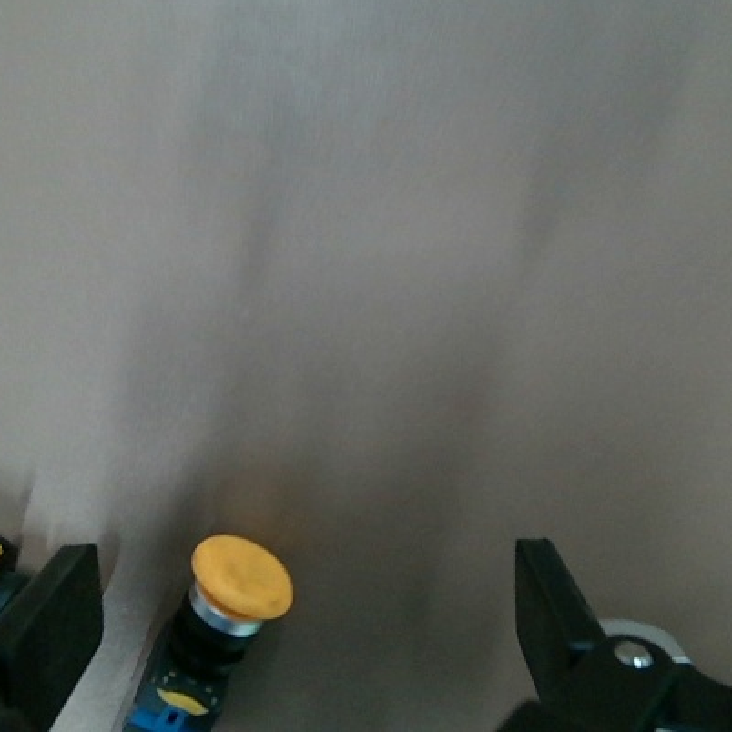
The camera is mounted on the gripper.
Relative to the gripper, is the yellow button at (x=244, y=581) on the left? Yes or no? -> Yes
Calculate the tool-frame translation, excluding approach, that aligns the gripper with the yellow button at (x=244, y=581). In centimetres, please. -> 2.6 to the left, 4.5 down
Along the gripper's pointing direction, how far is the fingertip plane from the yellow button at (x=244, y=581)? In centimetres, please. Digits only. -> 7.0
